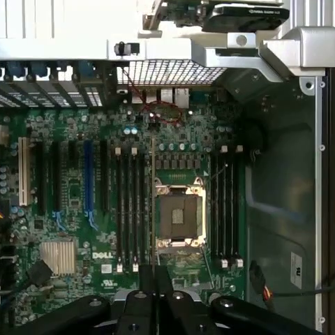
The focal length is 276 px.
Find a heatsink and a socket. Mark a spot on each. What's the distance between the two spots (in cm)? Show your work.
Heatsink: pixel (58, 256), depth ≈ 35.8 cm
Socket: pixel (178, 218), depth ≈ 36.8 cm
Offset across the image ≈ 16.7 cm
Depth offset = 36.8 - 35.8 = 1.0 cm
Distance = √(offset across the image² + depth offset²) = √(16.7² + 1.0²) = 16.7 cm
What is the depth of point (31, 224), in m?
0.36
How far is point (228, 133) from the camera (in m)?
0.37
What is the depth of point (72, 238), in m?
0.36
